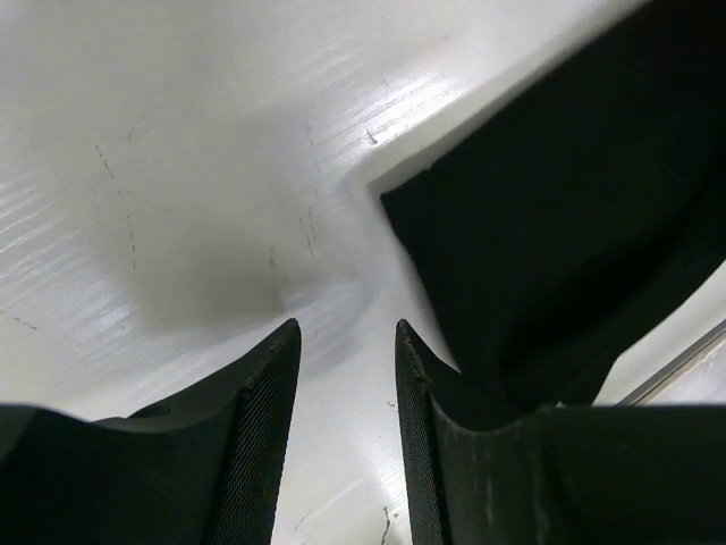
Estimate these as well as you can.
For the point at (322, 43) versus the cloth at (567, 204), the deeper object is the cloth at (567, 204).
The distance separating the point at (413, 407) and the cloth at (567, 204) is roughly 14.5 centimetres.
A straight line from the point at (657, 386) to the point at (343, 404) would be 29.4 centimetres long.
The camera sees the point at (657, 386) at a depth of 35.3 centimetres.
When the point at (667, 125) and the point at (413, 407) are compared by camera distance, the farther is the point at (667, 125).
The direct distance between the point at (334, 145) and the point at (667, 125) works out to 16.0 centimetres.
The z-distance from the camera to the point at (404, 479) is 25.0 centimetres.
